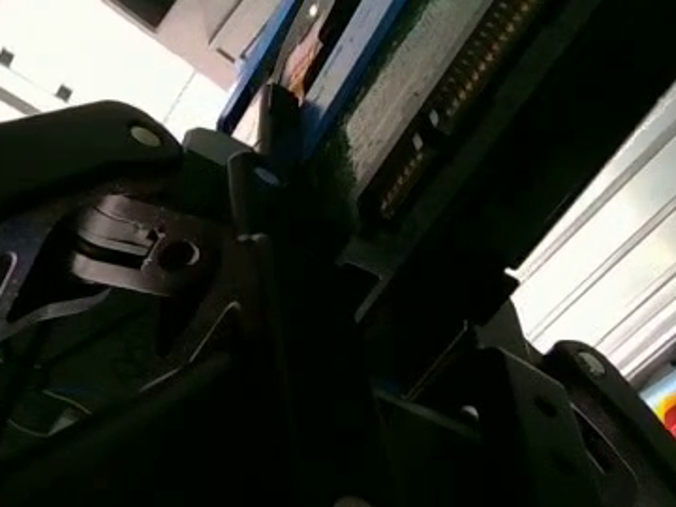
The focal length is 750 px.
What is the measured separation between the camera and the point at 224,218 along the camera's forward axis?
116 mm

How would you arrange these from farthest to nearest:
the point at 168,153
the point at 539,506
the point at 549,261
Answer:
1. the point at 549,261
2. the point at 168,153
3. the point at 539,506

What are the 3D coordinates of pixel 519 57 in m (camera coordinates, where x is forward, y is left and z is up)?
(0.101, -0.024, 0.026)

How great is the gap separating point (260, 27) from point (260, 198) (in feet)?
1.040

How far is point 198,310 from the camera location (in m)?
0.105

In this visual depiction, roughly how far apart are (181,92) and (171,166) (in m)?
0.345

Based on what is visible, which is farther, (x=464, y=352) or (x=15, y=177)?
(x=464, y=352)

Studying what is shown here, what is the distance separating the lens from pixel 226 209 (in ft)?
0.381

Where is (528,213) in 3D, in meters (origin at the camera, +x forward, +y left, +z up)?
(0.110, -0.027, 0.006)

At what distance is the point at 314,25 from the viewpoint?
0.171m

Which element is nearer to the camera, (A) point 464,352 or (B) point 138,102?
(A) point 464,352

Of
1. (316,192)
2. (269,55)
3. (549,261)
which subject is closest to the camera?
(316,192)

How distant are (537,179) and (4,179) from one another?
7.2 cm

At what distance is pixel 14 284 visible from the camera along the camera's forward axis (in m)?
0.094

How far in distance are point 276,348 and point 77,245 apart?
3.9 centimetres

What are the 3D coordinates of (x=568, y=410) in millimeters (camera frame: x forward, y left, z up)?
(104, -31, -21)

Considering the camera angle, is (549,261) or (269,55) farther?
(549,261)

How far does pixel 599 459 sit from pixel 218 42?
342 mm

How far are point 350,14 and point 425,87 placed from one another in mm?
58

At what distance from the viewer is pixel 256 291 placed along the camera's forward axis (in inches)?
3.62

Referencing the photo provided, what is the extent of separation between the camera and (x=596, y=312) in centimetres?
53.5

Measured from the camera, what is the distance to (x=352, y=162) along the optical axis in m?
0.123

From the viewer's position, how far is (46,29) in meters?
0.412
